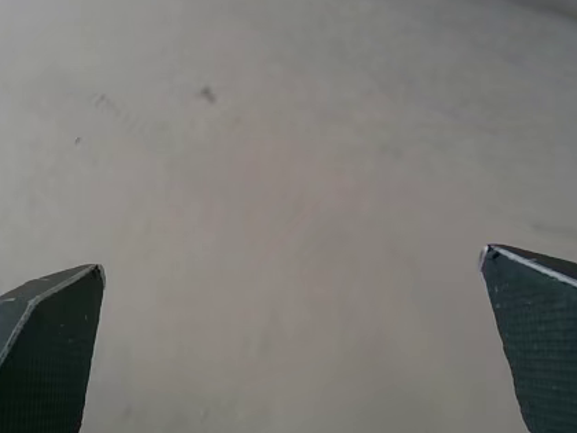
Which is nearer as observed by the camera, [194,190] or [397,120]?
[194,190]

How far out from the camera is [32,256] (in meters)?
0.14

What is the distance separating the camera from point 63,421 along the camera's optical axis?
76 mm

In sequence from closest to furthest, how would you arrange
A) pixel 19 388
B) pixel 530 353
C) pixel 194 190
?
pixel 19 388
pixel 530 353
pixel 194 190

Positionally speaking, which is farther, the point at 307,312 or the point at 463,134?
the point at 463,134

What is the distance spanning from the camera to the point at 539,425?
3.32 inches

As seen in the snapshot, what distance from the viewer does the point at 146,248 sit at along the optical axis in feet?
0.49

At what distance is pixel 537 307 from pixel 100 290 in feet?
0.25

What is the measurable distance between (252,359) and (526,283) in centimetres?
6.7

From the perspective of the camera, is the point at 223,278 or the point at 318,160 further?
the point at 318,160

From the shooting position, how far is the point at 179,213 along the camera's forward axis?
6.41 inches

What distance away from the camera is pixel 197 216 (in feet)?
0.54

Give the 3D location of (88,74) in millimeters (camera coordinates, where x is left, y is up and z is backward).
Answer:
(78, 55, -207)

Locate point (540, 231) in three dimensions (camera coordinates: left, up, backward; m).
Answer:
(-0.084, -0.005, -0.187)

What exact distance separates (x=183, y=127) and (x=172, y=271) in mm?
67

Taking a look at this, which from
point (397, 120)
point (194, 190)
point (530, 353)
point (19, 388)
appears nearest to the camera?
point (19, 388)

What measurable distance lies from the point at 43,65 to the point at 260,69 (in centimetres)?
8.7

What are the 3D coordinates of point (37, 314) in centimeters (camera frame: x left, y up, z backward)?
(3.4, -1.3, -7.1)

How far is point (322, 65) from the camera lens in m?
0.24

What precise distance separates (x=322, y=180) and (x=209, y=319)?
0.231 ft

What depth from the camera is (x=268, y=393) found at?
12.5 cm

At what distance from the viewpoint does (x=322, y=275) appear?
0.509ft

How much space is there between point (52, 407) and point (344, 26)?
0.786ft
